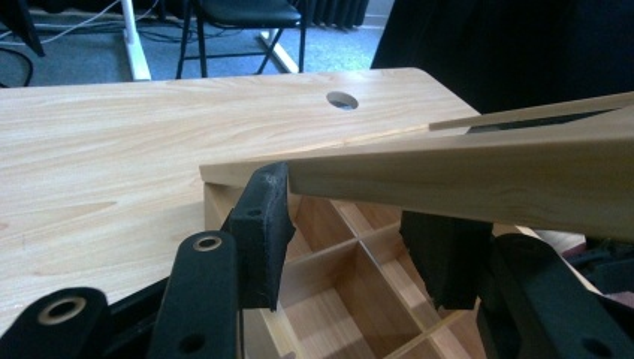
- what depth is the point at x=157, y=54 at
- 1565 mm.
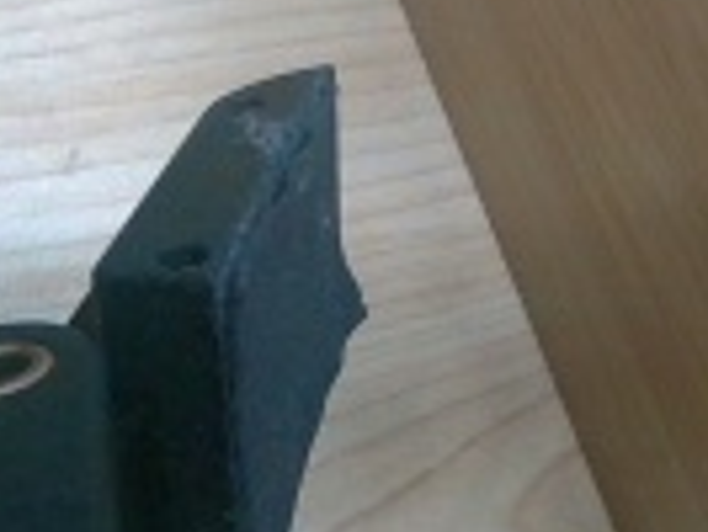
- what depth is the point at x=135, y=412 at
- 78 mm.
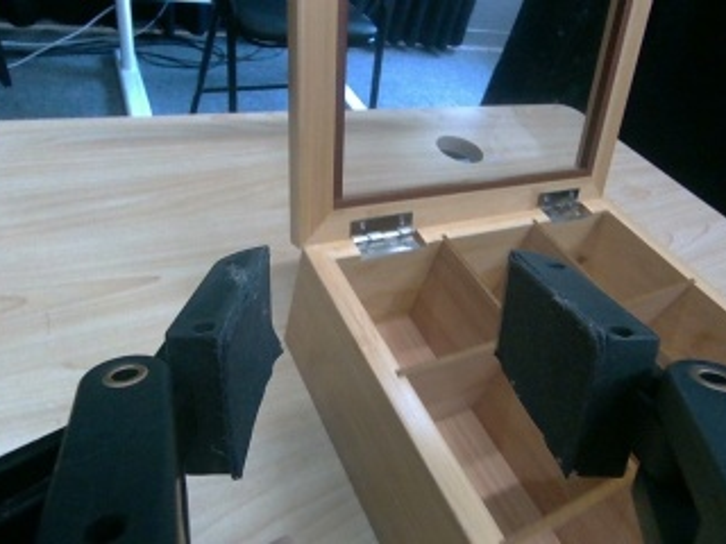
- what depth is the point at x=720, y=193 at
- 1223 mm.
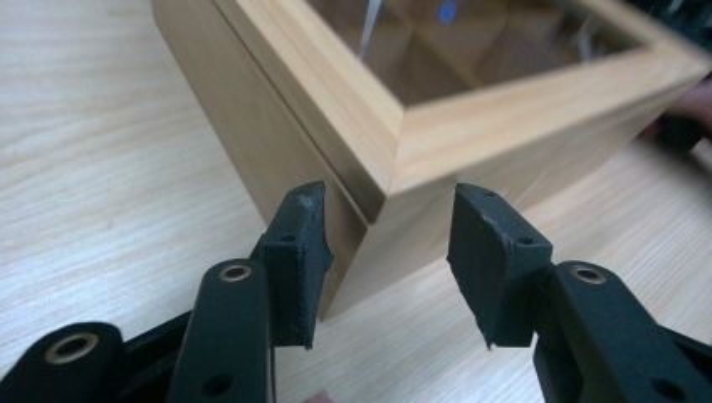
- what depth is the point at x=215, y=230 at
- 163 mm.
